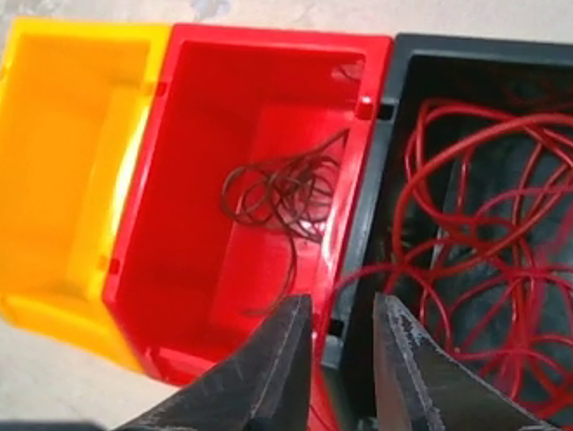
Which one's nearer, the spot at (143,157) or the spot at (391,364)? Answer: The spot at (391,364).
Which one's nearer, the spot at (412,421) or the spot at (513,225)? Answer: The spot at (412,421).
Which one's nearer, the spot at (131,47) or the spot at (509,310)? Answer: The spot at (509,310).
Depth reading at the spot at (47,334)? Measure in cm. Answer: ~41.5cm.
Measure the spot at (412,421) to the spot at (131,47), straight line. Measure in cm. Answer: ~32.6cm.
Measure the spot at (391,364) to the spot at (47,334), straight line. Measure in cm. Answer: ~35.3cm.
